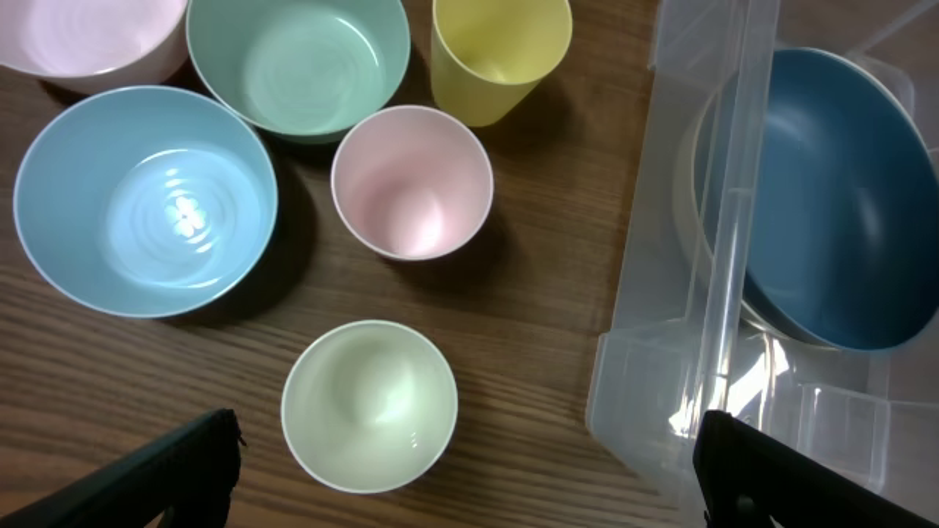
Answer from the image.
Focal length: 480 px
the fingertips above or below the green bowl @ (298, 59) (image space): below
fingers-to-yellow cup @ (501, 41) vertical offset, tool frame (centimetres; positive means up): +6.7
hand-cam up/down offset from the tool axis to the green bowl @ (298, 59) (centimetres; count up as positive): +5.7
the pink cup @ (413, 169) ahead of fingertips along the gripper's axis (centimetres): 21.6
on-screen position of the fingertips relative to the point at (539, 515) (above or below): above
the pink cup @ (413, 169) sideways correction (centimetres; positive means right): -3.5
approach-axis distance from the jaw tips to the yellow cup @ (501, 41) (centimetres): 27.5
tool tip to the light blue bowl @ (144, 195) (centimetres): 27.1
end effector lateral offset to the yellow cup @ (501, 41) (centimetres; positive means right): +2.0
